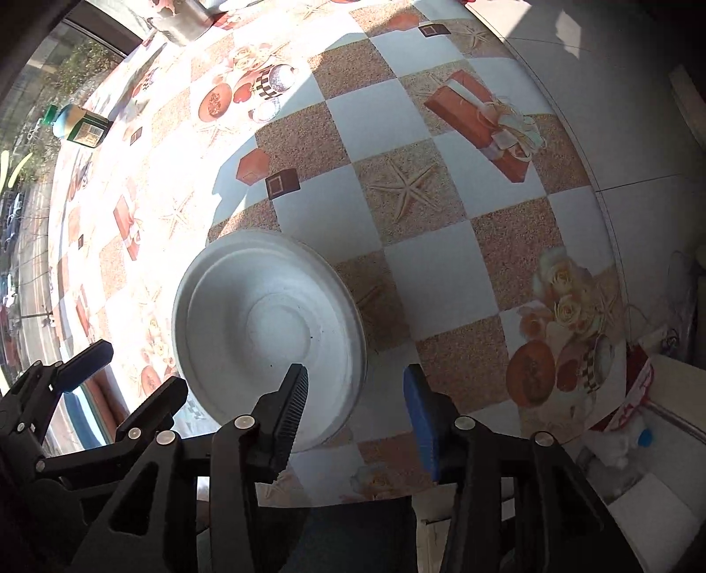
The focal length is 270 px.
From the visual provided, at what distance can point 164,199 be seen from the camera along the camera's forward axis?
20.3cm

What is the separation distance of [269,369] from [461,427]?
5.98 inches

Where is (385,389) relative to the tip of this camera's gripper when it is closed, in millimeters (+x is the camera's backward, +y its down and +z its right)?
(-56, 26, 22)

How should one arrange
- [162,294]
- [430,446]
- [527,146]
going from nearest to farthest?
[430,446]
[527,146]
[162,294]

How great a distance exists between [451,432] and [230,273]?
0.496 feet

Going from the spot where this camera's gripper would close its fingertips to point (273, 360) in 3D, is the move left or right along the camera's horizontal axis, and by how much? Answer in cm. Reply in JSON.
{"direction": "left", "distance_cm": 6.0}

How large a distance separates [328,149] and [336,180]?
0.028 metres

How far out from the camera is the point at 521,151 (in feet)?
0.516

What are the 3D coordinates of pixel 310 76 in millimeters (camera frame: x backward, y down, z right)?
(-177, -199, -38)

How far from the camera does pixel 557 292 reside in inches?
6.36

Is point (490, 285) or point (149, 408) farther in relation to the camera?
point (490, 285)

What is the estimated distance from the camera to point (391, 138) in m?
0.172

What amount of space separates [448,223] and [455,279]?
38 mm

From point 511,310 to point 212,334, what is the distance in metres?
0.212

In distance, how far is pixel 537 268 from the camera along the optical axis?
6.43 inches

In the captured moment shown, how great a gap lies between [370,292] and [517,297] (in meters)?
0.105

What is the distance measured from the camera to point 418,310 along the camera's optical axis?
0.585 ft

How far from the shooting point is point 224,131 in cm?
19.0

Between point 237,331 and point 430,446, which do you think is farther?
point 237,331

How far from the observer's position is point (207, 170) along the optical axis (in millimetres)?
195

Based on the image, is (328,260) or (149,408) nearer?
(149,408)

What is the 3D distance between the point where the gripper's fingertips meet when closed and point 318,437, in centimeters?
4.9

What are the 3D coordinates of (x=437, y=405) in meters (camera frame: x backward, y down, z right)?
(-0.087, 0.036, 0.029)

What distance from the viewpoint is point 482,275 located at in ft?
0.559

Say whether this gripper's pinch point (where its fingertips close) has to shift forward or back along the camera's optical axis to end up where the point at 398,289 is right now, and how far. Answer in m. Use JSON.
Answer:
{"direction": "forward", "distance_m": 0.050}

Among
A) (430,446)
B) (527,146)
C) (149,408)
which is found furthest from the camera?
(527,146)

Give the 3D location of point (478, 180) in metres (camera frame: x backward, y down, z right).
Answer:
(-0.165, -0.086, 0.089)
